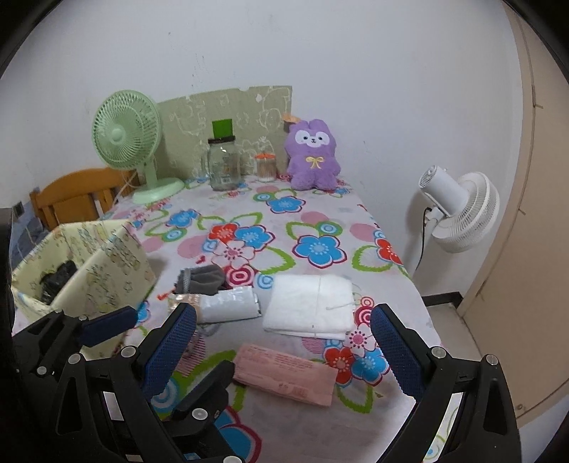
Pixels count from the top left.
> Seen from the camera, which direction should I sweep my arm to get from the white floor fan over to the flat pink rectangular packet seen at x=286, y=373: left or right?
left
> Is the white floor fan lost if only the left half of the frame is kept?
yes
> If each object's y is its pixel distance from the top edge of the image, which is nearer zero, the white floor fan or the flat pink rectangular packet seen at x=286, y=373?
the white floor fan
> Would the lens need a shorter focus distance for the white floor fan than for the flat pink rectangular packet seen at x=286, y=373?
no
